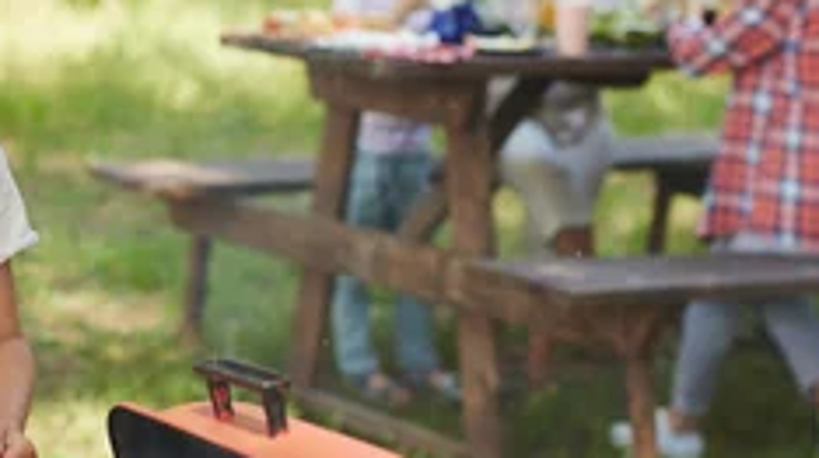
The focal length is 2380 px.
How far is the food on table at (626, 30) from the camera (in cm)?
673.4
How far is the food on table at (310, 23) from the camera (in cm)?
719.5
